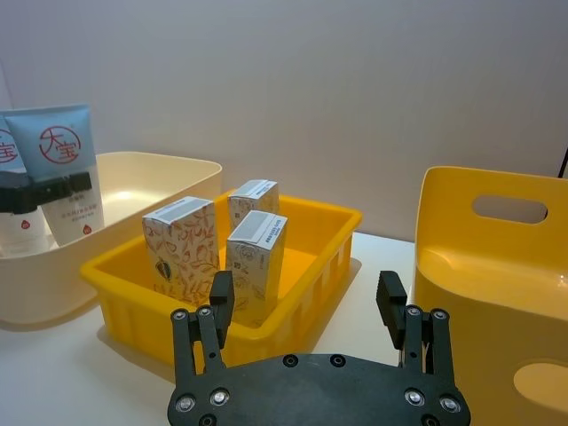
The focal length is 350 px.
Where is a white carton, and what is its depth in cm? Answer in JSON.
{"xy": [180, 231], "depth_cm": 30.5}
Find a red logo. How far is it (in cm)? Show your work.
Position in the image: (59, 145)
Endpoints: (60, 126), (60, 163)
Apparent span = 163 − 126 = 37 px
Actual span ≈ 3.8 cm
Distance = focal length × actual span ÷ apparent span = 350 × 3.8 ÷ 37 = 35.9 cm
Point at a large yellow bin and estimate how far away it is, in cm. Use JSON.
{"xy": [495, 272], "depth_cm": 43.0}
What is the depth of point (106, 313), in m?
0.29
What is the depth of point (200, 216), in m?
0.33
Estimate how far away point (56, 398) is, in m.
0.26
